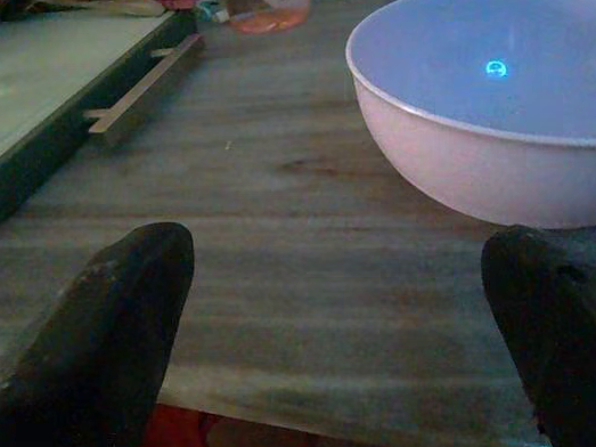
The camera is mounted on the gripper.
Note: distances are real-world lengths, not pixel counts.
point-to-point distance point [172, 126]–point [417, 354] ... 19cm
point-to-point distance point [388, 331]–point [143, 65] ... 27cm
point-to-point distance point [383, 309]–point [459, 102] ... 11cm
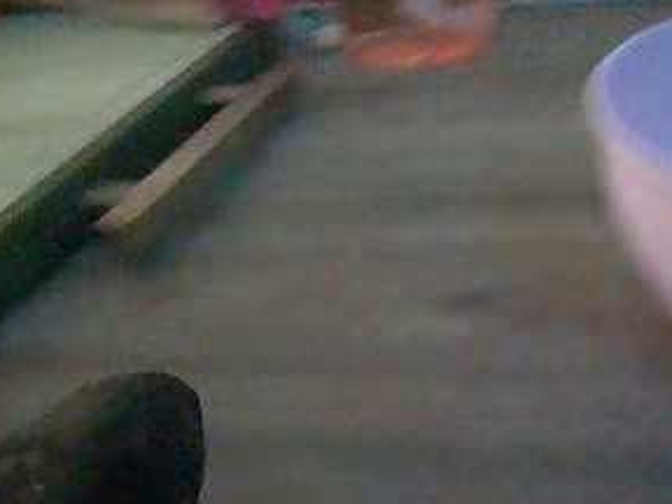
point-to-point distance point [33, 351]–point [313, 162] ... 12cm
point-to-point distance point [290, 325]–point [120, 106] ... 15cm
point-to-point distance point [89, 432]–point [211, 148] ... 26cm
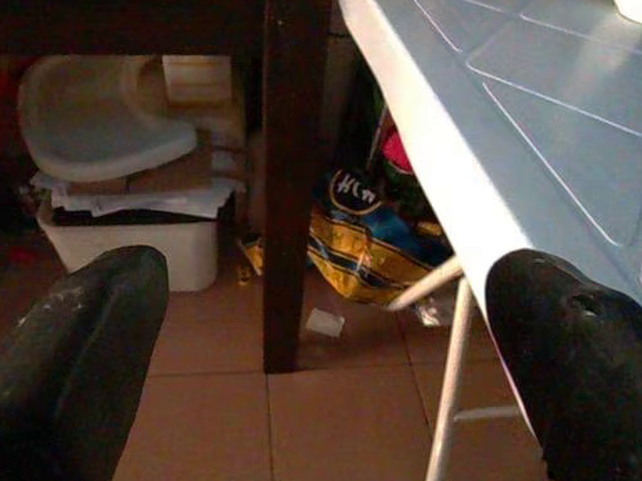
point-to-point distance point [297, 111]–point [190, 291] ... 59cm
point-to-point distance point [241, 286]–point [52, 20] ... 68cm
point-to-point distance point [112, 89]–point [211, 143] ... 24cm
